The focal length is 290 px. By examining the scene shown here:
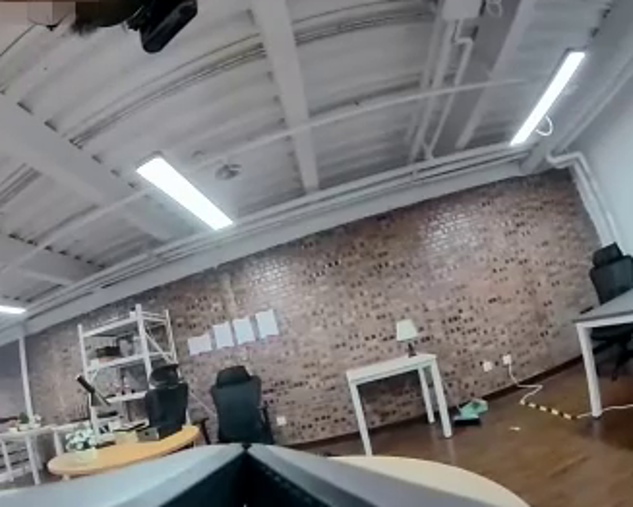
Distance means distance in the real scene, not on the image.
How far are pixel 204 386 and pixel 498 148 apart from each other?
432.8 centimetres

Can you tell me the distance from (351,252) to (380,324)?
866mm

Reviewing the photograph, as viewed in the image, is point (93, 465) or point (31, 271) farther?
point (31, 271)

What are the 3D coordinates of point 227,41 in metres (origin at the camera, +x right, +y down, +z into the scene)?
(-0.492, -1.372, 1.643)

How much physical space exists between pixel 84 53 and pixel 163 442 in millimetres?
2416

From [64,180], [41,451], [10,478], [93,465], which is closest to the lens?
[93,465]

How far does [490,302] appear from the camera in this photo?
10.382 feet

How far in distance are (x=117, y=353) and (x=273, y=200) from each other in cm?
273.0

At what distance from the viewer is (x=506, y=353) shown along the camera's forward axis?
9.824 ft

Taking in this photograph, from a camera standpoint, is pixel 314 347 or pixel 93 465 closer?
pixel 93 465

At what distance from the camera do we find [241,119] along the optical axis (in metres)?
2.31

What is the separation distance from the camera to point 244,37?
166.3cm

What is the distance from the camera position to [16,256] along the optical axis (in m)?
2.18

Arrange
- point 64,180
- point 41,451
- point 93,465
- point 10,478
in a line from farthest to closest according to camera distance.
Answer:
point 41,451 > point 10,478 > point 64,180 > point 93,465

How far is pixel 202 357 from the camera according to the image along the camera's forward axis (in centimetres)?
314.8

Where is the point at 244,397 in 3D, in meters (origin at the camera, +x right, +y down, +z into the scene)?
(-0.636, 1.346, 2.442)

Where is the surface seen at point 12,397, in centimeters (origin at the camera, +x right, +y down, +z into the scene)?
(-489.6, 221.6, 274.7)

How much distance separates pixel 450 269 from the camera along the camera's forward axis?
3.29 m

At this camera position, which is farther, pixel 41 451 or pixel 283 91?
pixel 41 451

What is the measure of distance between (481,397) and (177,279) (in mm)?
3888

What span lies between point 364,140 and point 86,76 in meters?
2.53

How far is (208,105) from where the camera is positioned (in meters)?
2.04

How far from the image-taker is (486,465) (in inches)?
63.45
